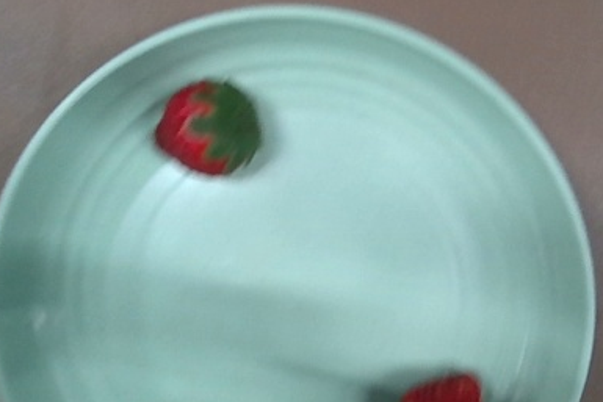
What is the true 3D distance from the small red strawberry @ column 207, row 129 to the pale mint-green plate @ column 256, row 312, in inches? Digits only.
2.8

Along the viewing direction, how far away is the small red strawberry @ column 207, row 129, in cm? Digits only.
18.4

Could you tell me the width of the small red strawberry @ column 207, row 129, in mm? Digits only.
30

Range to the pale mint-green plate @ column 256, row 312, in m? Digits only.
0.219

